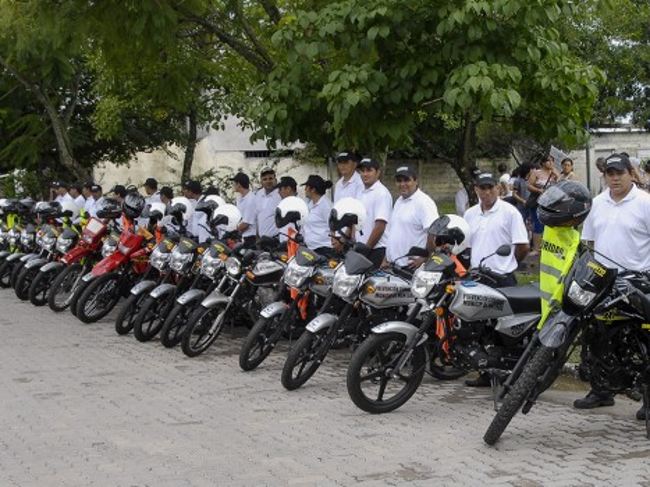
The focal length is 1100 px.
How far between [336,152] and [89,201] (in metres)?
5.99

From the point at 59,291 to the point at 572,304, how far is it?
902 centimetres

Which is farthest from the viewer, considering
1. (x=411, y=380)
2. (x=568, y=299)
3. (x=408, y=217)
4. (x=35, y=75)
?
(x=35, y=75)

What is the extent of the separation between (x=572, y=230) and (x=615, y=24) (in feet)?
64.9

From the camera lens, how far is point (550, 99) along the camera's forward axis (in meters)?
12.0

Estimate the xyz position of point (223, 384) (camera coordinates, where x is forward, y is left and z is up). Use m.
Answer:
(9.16, 0.84, -1.17)

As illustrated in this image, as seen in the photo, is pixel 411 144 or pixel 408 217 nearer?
pixel 408 217

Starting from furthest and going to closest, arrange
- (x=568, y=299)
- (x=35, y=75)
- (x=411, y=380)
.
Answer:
1. (x=35, y=75)
2. (x=411, y=380)
3. (x=568, y=299)

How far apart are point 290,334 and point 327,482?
12.2 feet

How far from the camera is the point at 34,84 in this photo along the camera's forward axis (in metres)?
23.1

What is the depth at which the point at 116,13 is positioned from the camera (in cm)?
1365

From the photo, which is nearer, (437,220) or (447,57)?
(437,220)

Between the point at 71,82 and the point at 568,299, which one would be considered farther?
the point at 71,82

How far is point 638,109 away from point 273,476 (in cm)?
2879

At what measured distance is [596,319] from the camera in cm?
706

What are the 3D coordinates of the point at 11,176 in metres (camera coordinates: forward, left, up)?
(28.53, 7.97, 1.72)

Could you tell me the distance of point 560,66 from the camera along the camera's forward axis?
11.6 m

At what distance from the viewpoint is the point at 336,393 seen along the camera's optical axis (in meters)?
8.72

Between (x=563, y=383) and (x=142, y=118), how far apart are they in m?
18.7

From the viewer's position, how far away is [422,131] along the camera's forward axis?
544 inches

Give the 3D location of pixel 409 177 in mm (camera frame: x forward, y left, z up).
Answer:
(10038, -773, 602)

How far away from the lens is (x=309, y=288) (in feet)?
31.4

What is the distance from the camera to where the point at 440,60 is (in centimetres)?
1143
